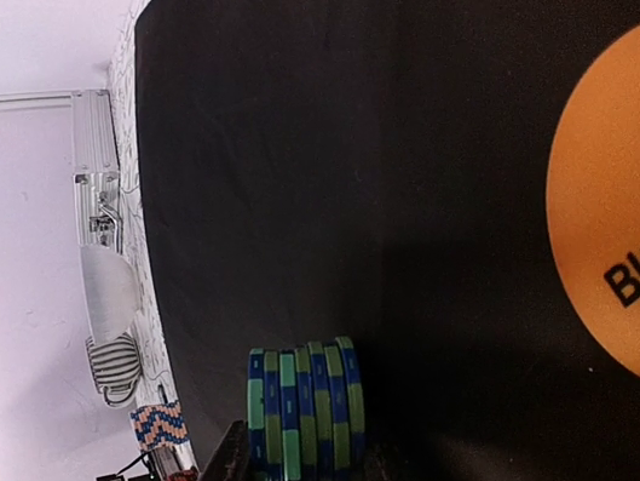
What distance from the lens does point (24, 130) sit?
672 millimetres

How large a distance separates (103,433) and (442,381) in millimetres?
1014

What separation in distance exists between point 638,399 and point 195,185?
0.183 metres

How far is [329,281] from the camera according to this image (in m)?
0.109

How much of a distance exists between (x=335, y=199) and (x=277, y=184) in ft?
0.096

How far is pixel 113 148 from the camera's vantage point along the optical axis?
19.94 inches

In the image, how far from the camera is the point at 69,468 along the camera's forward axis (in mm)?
773

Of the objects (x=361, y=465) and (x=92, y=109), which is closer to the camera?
(x=361, y=465)

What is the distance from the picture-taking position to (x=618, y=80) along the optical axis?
0.140ft

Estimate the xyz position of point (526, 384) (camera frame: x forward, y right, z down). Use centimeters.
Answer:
(6.3, 3.6, 2.5)

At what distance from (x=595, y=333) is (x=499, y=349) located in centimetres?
1.9

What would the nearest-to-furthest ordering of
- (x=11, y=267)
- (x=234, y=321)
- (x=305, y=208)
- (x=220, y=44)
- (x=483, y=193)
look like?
(x=483, y=193) → (x=305, y=208) → (x=220, y=44) → (x=234, y=321) → (x=11, y=267)

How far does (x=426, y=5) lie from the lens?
0.224ft

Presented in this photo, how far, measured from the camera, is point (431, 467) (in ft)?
0.275

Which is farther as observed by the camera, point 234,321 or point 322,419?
point 234,321

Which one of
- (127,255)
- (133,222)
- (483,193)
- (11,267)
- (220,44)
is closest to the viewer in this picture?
(483,193)

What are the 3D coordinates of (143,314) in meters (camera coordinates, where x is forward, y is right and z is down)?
(0.445, -0.204, 0.087)

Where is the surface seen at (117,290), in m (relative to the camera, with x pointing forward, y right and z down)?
(0.404, -0.215, 0.055)

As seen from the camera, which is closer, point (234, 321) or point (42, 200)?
point (234, 321)

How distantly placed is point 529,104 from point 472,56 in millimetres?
14

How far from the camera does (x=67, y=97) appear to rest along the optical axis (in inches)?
27.40

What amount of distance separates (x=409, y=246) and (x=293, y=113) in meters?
0.053

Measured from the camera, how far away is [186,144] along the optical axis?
188 millimetres
